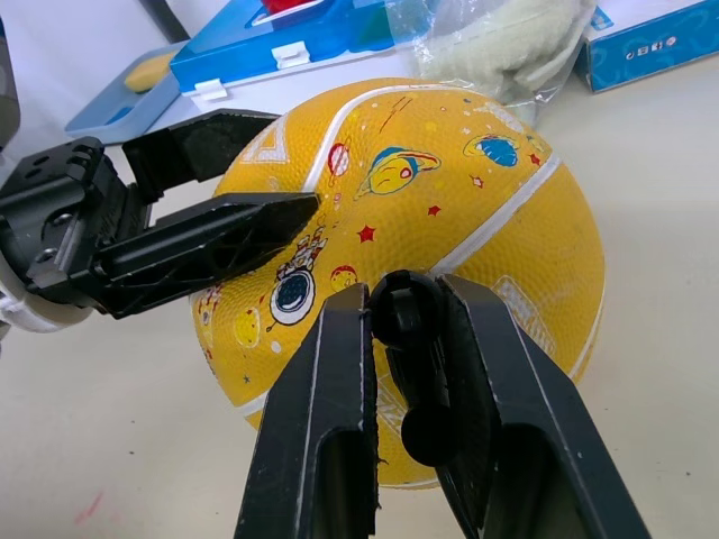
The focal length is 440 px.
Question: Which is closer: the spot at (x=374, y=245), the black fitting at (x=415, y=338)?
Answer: The black fitting at (x=415, y=338) is closest.

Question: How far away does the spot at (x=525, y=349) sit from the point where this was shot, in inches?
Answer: About 2.7in from the camera.

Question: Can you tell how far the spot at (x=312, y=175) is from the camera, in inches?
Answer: 5.9in from the camera.

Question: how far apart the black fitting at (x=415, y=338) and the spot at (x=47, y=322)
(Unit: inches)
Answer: They're about 5.5in apart.

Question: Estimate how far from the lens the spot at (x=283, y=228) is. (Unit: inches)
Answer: 5.7in.

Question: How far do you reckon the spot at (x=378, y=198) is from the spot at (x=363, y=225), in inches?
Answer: Around 0.3in.

